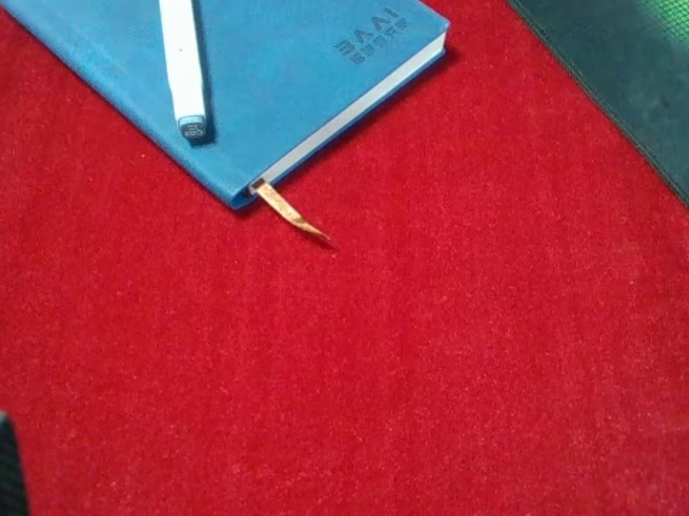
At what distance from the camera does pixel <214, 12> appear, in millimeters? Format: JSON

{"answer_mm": 458}

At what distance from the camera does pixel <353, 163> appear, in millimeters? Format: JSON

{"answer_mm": 425}

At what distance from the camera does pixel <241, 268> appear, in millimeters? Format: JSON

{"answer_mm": 391}

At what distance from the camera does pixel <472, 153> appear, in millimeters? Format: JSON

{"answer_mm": 429}

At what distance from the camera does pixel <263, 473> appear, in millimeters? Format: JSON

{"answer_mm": 342}

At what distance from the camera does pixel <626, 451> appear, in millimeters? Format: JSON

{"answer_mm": 350}

